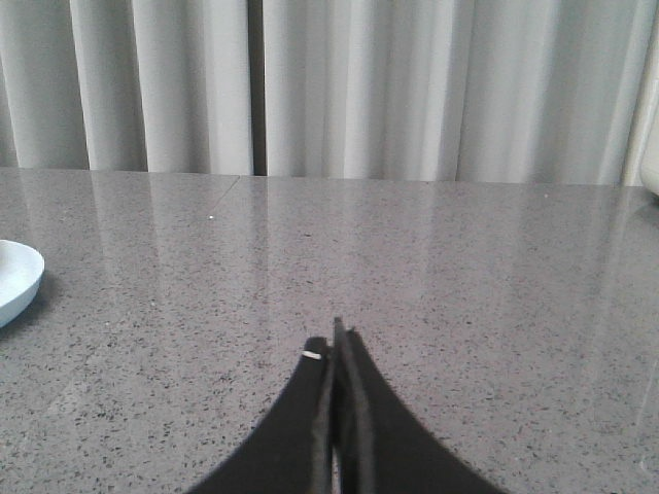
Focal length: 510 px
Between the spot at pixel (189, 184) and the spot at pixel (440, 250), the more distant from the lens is the spot at pixel (189, 184).
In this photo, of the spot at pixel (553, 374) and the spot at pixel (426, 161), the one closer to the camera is the spot at pixel (553, 374).
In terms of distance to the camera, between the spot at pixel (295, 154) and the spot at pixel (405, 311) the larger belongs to the spot at pixel (295, 154).
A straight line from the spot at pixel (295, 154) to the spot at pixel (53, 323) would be 466 millimetres long.
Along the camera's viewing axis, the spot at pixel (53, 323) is 335 millimetres out.
